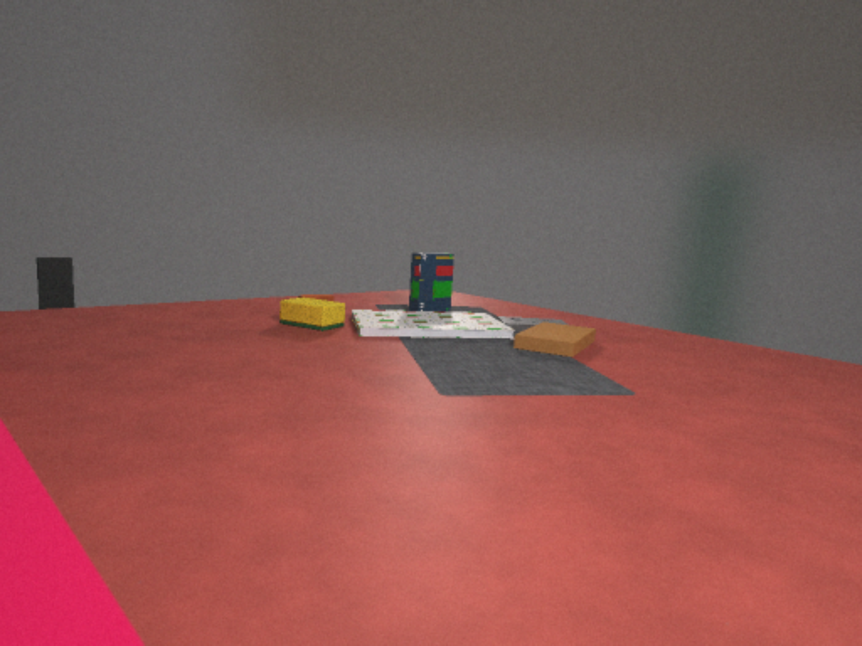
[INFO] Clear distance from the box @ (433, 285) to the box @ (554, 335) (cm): 23.7
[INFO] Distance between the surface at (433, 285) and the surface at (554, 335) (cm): 32.8
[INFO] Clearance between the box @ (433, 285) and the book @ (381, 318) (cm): 5.0
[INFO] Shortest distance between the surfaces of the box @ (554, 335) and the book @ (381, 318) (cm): 2.4
